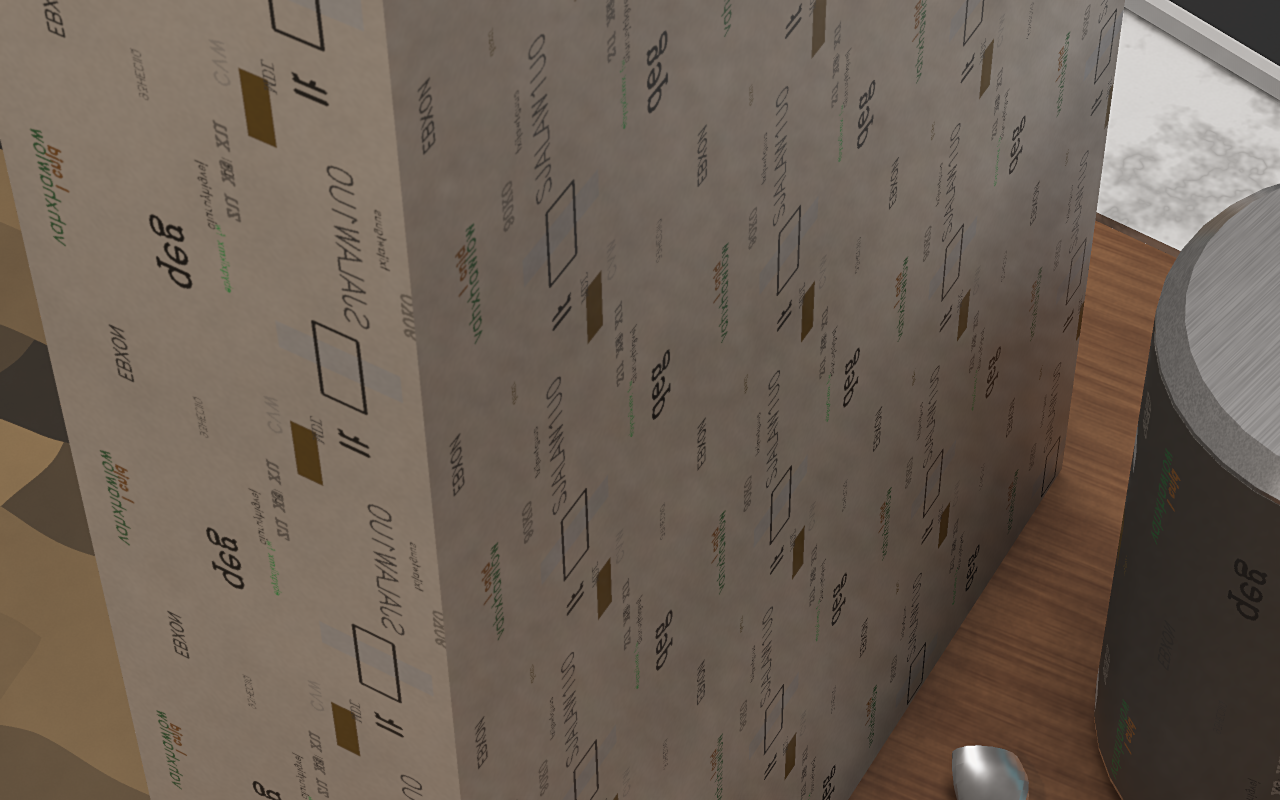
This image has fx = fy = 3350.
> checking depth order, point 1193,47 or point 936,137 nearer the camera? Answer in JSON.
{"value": "point 936,137"}
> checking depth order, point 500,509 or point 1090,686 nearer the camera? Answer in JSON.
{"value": "point 500,509"}
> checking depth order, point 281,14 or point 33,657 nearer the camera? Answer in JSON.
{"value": "point 281,14"}
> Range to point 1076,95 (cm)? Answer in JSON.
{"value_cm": 53.2}
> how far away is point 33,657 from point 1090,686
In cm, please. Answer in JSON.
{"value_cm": 91.9}
